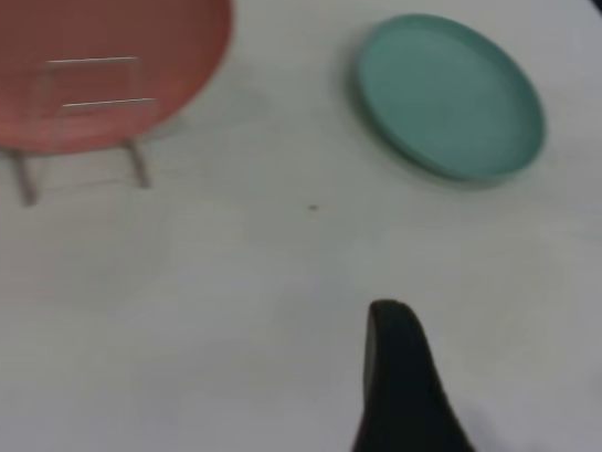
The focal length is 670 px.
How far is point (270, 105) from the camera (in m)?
0.600
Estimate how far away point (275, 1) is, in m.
0.684
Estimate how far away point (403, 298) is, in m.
0.525
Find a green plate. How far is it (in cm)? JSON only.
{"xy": [451, 101], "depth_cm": 66.7}
